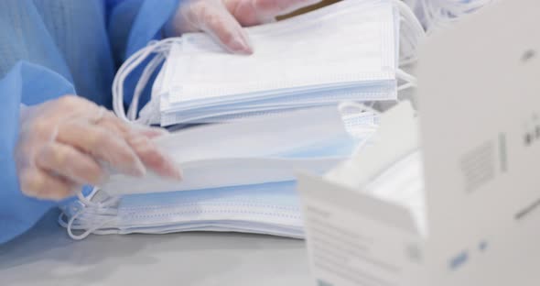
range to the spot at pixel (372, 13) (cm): 103.1
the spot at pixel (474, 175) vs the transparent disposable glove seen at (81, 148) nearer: spot at pixel (474, 175)
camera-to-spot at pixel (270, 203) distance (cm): 86.6
